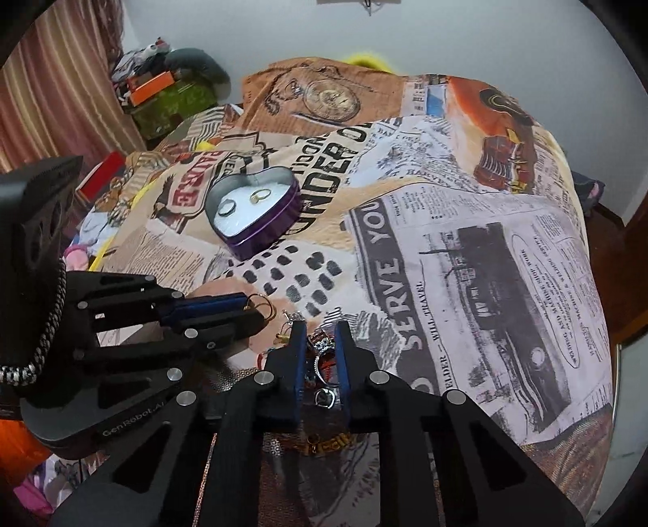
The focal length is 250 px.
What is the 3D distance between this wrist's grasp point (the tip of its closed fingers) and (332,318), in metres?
0.021

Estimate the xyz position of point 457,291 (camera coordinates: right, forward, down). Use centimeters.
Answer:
(9.9, 15.5, 1.6)

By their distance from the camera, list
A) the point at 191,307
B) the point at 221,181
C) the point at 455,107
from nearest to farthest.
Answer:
the point at 191,307
the point at 221,181
the point at 455,107

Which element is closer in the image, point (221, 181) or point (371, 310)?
point (371, 310)

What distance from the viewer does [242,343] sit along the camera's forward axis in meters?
0.141

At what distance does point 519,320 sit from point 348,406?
157 millimetres

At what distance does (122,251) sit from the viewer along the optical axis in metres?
0.267

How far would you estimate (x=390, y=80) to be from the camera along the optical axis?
1.718ft

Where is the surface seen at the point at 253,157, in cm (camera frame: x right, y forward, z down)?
(-8.7, 32.0, -15.6)

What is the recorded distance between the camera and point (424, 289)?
6.10 inches

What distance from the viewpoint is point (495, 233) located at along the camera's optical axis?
177 millimetres

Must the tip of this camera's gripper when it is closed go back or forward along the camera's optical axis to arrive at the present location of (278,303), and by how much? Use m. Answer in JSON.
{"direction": "forward", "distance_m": 0.026}

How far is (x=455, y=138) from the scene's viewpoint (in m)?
0.303

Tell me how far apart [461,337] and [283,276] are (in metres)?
0.124

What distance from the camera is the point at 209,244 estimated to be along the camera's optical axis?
25.4cm

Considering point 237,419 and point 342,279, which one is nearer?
point 237,419

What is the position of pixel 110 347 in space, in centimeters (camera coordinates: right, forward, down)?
(-9.2, 8.0, 3.6)

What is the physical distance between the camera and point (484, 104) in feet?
1.272

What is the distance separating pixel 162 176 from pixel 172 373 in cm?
37.2

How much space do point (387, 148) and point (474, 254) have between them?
0.616 feet

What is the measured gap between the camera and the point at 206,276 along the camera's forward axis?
8.85 inches

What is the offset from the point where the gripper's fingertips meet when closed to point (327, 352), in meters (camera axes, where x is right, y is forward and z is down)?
(0.005, -0.002, 0.008)

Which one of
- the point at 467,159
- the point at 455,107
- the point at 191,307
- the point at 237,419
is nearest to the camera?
the point at 237,419

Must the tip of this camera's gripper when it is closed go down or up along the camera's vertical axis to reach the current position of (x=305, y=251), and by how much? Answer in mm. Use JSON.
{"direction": "up", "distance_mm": 48}

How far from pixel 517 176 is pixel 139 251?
0.548 m

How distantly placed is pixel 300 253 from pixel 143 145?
75.18 inches

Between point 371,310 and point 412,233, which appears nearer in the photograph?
point 371,310
